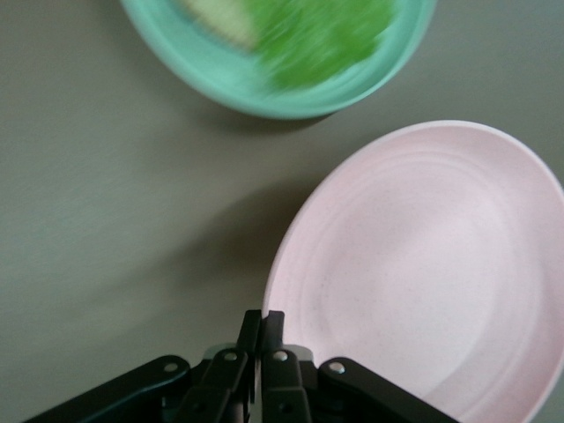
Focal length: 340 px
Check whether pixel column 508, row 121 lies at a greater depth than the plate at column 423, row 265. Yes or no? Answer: yes
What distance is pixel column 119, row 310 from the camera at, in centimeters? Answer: 22.3 cm
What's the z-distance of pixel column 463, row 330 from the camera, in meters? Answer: 0.203 m
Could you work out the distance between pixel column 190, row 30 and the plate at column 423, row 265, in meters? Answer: 0.197 m
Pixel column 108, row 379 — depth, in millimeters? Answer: 226 mm
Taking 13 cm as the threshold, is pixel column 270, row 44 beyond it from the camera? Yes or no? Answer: yes
